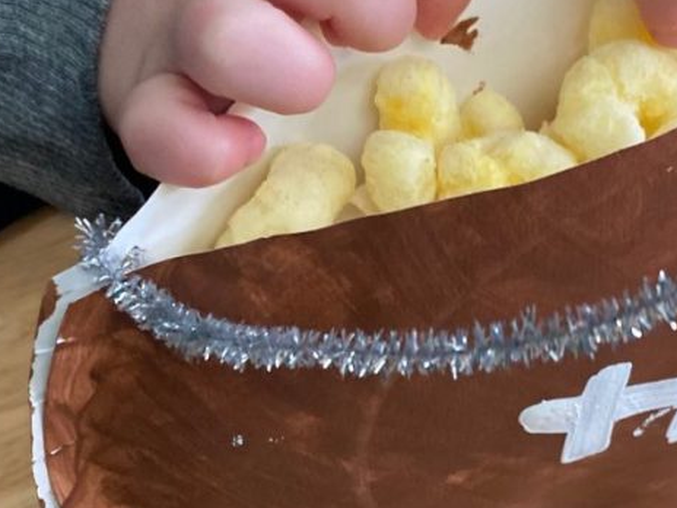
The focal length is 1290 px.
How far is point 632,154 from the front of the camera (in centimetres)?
23

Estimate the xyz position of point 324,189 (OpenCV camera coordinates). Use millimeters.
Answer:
(-3, -13, 266)

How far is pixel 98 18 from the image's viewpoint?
30 cm

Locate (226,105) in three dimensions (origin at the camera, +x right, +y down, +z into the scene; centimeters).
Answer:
(-2, -3, 27)

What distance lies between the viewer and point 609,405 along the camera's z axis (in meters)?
0.28

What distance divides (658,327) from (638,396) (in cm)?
3

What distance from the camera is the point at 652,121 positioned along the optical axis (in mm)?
280

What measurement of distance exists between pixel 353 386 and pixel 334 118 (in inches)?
2.4

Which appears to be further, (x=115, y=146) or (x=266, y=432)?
(x=115, y=146)

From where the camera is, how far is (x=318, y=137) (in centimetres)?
28

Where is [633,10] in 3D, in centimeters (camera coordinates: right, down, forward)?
(7, -6, 29)

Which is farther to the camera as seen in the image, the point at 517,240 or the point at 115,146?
the point at 115,146

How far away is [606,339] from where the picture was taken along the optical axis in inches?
9.9

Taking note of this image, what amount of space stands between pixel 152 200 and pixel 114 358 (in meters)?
0.03

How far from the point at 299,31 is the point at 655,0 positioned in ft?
0.27

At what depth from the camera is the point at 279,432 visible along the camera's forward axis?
0.27m

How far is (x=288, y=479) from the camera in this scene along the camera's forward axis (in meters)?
0.28

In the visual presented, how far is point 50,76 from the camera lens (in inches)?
12.5

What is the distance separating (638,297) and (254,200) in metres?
0.08

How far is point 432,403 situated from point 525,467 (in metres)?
0.04

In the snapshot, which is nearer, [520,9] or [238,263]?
[238,263]
